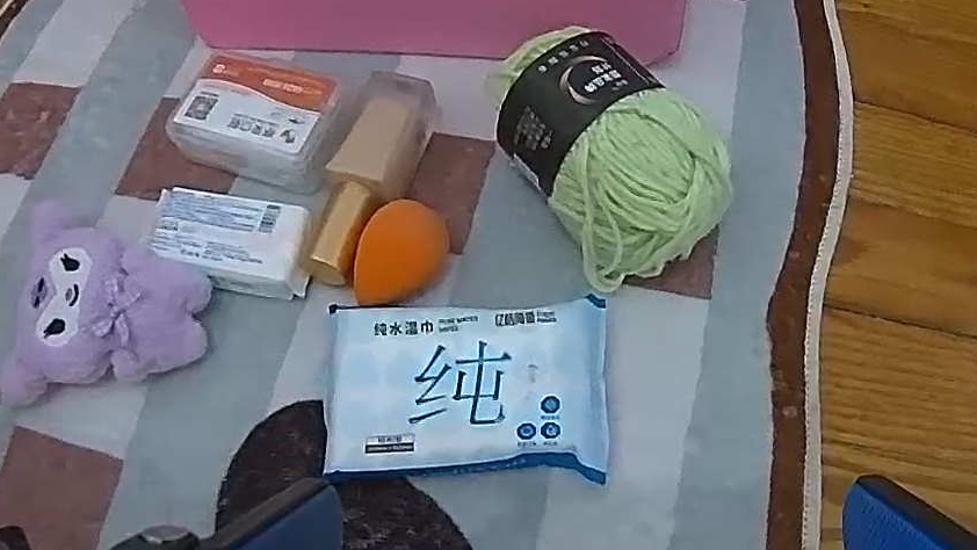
Q1. A hand sweeping in sideways from the left side of the frame would come level with which one first, the light green yarn ball at (x=643, y=186) or the orange ball at (x=404, y=243)?
(1) the light green yarn ball
(2) the orange ball
A1. 2

Q2. Suppose the orange ball at (x=404, y=243) is rotated so it points at the light green yarn ball at (x=643, y=186). Does it then point right or left in the camera's view?
(1) left
(2) right
A2. 2

